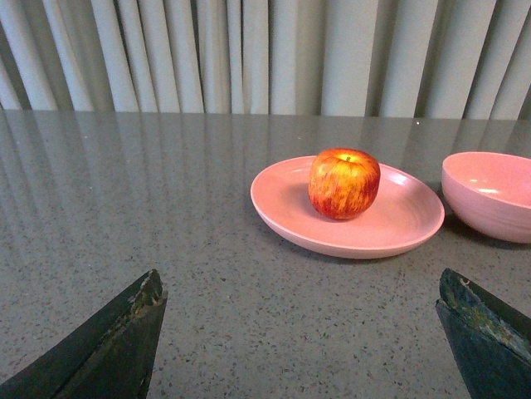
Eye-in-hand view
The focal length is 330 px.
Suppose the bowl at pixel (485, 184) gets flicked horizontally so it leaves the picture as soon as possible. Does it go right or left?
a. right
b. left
a
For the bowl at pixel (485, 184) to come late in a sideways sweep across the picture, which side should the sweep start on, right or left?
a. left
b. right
a
